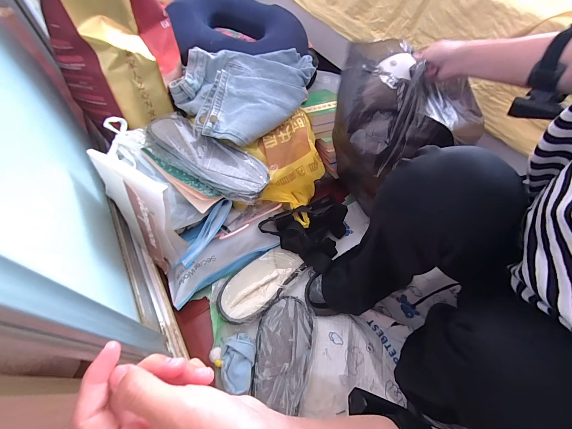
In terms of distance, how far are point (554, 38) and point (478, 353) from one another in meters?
0.43

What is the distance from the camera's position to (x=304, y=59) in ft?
1.96

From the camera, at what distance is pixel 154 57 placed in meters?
0.51

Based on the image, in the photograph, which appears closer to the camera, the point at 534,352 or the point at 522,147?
the point at 534,352

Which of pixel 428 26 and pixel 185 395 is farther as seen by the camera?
pixel 428 26

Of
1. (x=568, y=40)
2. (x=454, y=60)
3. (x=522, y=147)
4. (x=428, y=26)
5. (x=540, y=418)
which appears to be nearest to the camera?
(x=540, y=418)

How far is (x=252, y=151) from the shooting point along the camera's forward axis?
57.2 cm

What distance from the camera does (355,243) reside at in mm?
669

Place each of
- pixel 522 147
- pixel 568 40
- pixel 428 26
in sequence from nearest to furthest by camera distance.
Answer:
pixel 568 40, pixel 522 147, pixel 428 26

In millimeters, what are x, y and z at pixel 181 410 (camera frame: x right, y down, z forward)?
(-58, 110, 145)

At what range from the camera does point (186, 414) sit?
0.14 metres

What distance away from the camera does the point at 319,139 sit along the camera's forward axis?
2.356 feet

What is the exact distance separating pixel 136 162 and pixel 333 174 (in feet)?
1.60

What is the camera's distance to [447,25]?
655 millimetres

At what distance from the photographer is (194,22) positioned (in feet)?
2.56

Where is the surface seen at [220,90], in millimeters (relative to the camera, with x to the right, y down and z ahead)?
(-139, -265, 553)

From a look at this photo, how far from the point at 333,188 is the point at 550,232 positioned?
565 millimetres

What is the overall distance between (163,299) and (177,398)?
388 millimetres

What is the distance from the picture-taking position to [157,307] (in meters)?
0.47

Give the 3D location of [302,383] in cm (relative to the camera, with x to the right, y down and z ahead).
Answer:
(3.0, 31.2, 47.8)

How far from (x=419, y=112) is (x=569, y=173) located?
299 mm

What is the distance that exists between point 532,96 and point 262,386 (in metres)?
0.65
